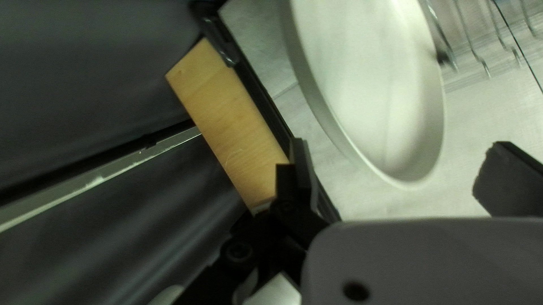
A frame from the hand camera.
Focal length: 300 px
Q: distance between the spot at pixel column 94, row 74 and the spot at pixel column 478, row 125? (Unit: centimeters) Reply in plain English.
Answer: distance from the spot at pixel column 94, row 74 to the spot at pixel column 478, row 125 is roughly 50.8 centimeters
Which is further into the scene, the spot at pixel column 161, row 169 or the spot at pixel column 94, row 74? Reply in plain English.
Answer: When the spot at pixel column 161, row 169 and the spot at pixel column 94, row 74 are compared by camera distance, the farther is the spot at pixel column 161, row 169.
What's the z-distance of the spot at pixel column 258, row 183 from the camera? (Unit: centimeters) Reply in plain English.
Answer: The distance between the lens and the spot at pixel column 258, row 183 is 55.1 centimeters.
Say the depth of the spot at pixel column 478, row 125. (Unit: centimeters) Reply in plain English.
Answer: Along the camera's viewing axis, the spot at pixel column 478, row 125 is 39.3 centimeters out.
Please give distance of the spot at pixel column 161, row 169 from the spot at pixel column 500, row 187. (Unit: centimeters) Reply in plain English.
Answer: distance from the spot at pixel column 161, row 169 to the spot at pixel column 500, row 187 is roughly 67.1 centimeters
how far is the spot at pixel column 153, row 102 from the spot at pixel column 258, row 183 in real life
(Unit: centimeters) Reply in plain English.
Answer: Taking depth into account, the spot at pixel column 258, row 183 and the spot at pixel column 153, row 102 are 25.2 centimeters apart.
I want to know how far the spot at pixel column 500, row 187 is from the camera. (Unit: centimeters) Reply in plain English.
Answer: The range from the camera to the spot at pixel column 500, row 187 is 13.4 centimeters.
